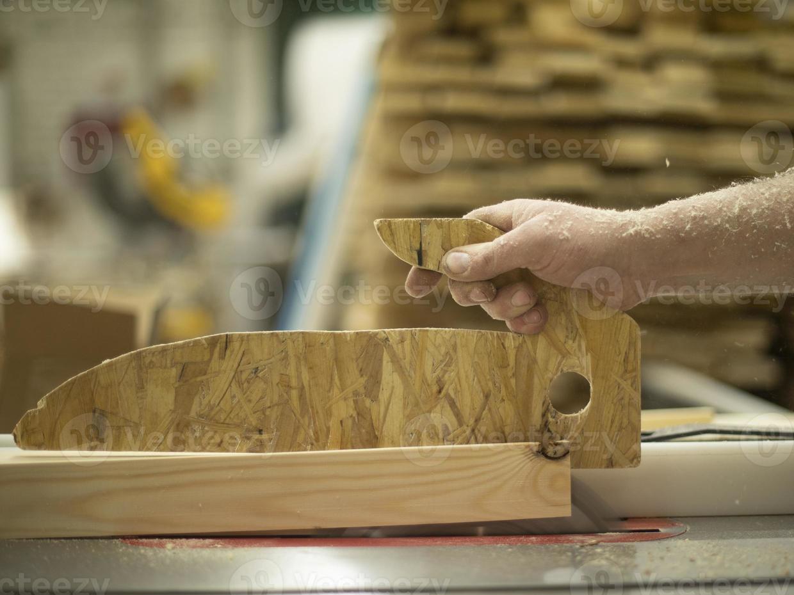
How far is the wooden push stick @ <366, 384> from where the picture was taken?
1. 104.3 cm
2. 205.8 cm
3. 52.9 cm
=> 3
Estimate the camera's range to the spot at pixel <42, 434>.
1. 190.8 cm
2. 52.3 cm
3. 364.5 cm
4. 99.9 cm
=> 2
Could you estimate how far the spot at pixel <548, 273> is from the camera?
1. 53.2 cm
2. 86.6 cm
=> 1
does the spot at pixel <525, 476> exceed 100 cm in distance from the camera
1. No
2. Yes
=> 1
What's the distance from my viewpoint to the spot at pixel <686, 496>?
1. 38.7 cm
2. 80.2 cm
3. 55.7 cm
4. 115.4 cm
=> 3
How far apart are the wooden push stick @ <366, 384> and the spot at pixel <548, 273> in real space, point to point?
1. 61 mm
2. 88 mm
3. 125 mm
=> 3
